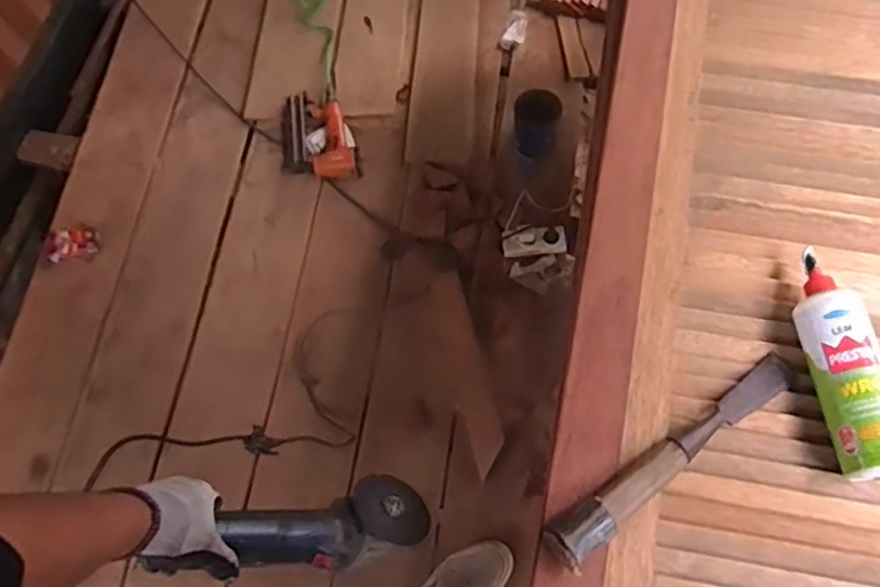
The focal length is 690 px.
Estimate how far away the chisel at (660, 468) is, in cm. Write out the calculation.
Edges: (552, 555), (781, 357)
Real size ~ 29.4 cm
Size in pixels = sqrt((781 - 552)**2 + (555 - 357)**2) = 303 px
Depth = focal length * real size / size in pixels = 690 * 29.4 / 303 = 67.0 cm
